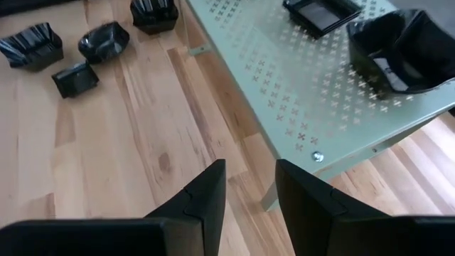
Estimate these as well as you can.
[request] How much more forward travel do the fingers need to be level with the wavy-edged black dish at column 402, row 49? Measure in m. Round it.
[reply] 0.15
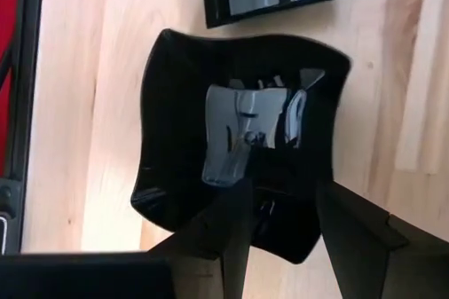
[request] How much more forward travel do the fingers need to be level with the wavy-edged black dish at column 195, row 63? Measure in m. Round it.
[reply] 0.04
